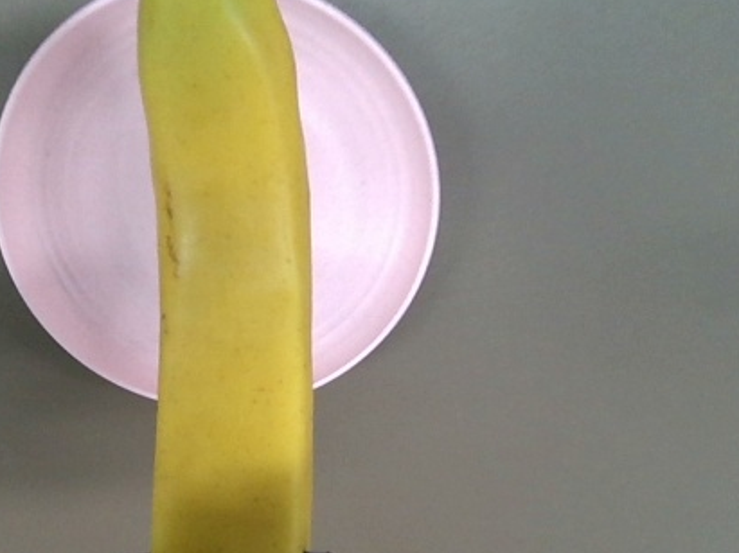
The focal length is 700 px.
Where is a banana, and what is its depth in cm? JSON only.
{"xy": [218, 67], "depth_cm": 12.1}
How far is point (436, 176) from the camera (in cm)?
30.7
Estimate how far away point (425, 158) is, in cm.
30.5
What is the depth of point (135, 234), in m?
0.329
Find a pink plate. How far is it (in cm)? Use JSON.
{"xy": [74, 210], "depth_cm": 32.3}
